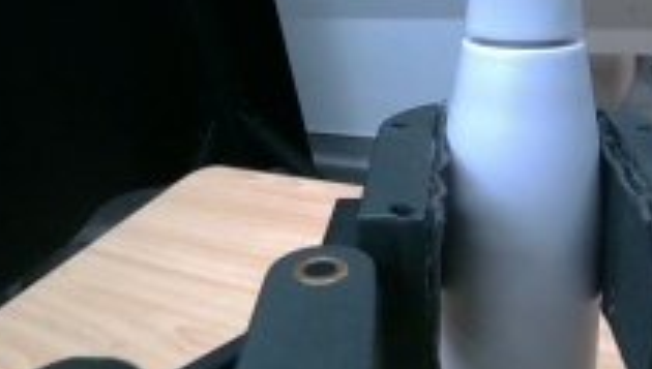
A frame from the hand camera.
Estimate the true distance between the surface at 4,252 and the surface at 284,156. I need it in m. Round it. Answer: Straight line: 0.57 meters.
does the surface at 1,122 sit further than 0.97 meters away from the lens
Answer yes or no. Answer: Yes.
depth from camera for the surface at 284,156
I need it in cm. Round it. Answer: 160 centimeters.
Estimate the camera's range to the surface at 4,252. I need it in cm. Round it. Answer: Roughly 144 centimeters from the viewpoint.
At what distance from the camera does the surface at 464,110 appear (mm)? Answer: Close to 91 millimeters.
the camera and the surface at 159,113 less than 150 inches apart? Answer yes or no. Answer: Yes.
